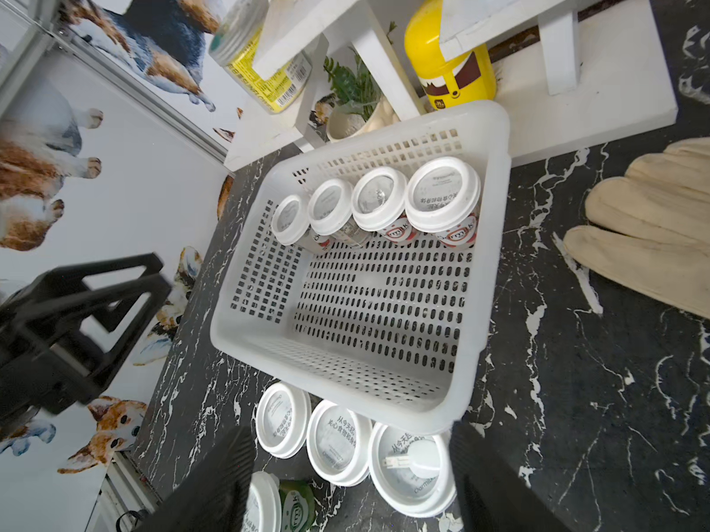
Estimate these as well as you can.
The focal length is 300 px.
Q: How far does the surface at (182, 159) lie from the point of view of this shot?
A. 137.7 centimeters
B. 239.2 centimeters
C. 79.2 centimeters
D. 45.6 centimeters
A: C
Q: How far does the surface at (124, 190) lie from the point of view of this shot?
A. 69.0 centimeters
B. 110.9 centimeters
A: A
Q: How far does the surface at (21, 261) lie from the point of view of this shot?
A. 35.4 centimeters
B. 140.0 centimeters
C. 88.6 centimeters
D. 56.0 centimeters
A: D
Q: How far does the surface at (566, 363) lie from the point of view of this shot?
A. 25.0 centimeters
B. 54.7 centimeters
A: A
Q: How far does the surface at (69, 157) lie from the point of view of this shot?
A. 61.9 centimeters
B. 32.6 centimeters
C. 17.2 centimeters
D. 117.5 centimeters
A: A
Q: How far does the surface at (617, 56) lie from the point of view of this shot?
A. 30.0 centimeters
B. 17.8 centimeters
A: A
